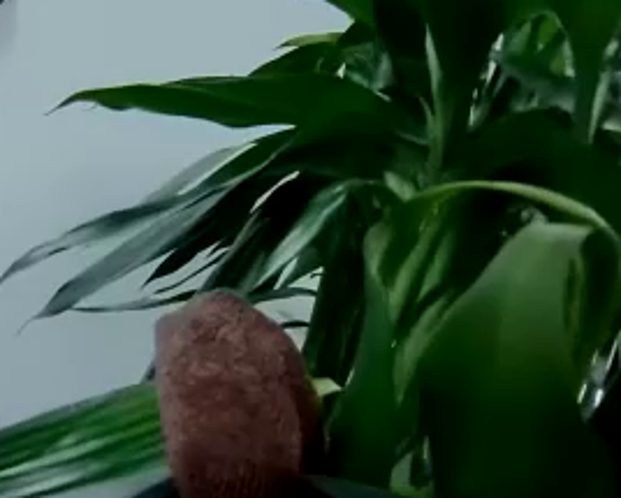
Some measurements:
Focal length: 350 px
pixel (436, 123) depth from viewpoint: 21.9 cm
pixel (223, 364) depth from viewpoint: 8.6 cm
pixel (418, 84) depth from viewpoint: 25.3 cm
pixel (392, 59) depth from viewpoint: 27.5 cm
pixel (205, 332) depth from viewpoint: 9.1 cm
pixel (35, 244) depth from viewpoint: 34.8 cm
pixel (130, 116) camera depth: 41.5 cm
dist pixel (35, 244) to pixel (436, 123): 43.8 cm
